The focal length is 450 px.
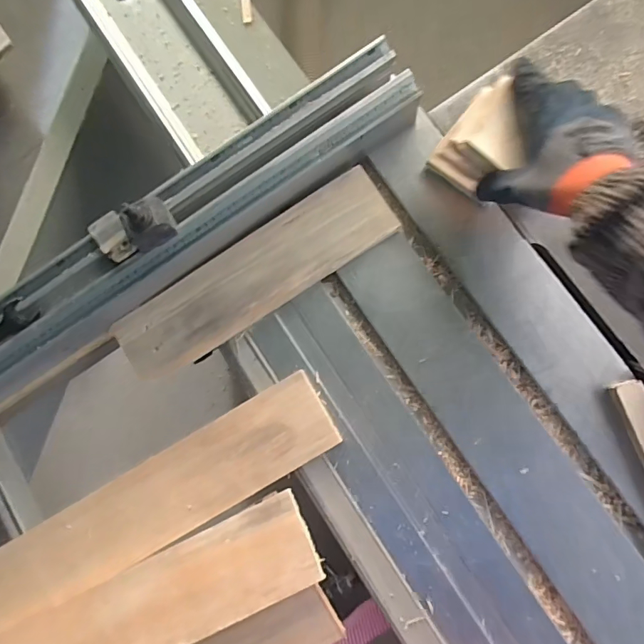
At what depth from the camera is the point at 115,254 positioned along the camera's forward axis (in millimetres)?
471

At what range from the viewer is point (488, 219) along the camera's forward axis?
50.3 cm

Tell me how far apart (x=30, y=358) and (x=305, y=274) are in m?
0.316

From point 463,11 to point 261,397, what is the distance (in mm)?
1746

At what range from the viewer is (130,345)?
51.6 cm

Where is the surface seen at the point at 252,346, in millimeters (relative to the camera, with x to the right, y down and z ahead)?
(-80, 28, 511)

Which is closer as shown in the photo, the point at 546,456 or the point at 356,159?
the point at 546,456

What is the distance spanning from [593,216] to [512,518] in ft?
1.022

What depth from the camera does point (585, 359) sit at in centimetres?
47.4

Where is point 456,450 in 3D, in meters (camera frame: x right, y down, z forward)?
(0.144, 0.138, 0.483)

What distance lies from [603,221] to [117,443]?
128.7 cm

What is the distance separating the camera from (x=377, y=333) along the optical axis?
506 millimetres

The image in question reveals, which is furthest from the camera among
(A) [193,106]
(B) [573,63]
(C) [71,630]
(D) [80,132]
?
(D) [80,132]

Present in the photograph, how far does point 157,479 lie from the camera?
0.487 m

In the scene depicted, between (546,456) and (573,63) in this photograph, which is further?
(573,63)

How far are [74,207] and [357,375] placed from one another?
0.755 meters

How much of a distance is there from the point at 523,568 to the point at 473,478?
0.099m

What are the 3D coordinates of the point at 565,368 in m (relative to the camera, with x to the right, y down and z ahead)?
(0.258, 0.049, 0.477)

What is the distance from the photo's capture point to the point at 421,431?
48.4cm

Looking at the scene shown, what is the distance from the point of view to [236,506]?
0.480 m

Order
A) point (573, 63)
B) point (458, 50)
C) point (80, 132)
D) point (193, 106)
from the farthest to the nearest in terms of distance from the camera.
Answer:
point (458, 50) → point (80, 132) → point (193, 106) → point (573, 63)

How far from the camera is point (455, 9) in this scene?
5.313 ft

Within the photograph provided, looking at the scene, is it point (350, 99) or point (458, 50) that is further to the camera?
point (458, 50)
